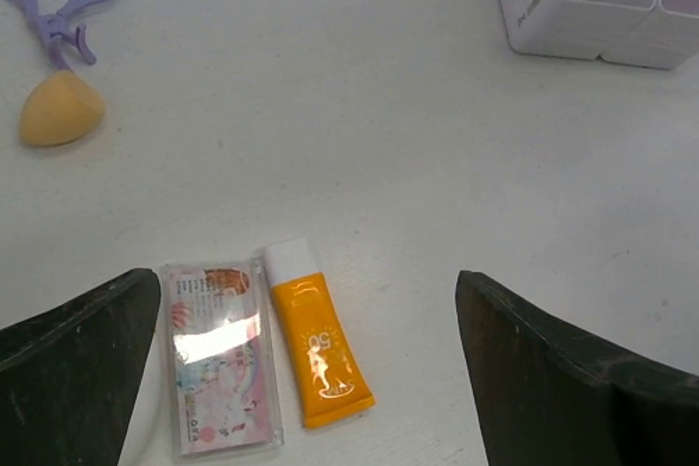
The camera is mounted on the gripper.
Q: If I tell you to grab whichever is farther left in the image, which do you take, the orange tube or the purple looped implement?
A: the purple looped implement
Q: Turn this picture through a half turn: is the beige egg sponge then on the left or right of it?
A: right
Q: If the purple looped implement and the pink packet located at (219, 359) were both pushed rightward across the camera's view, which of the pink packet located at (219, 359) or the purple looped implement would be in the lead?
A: the pink packet
